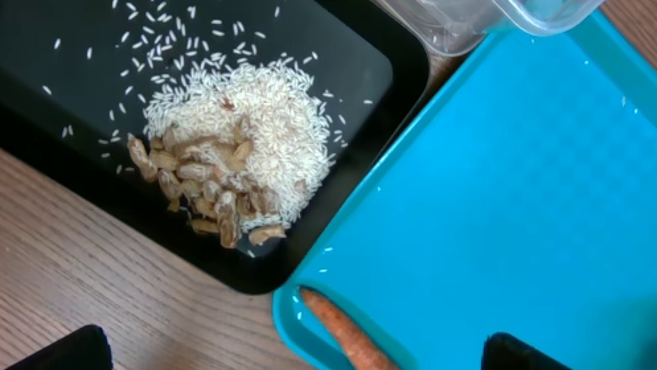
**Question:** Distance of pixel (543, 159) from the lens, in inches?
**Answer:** I'd say 12.5 in.

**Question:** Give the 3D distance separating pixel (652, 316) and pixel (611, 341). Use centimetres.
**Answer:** About 3.7 cm, straight-line.

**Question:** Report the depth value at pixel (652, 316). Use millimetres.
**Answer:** I'd estimate 355 mm.

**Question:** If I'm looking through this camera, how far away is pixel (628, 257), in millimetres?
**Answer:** It's 342 mm away.

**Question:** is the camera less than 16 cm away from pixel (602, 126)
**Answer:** No.

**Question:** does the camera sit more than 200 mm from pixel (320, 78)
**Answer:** Yes.

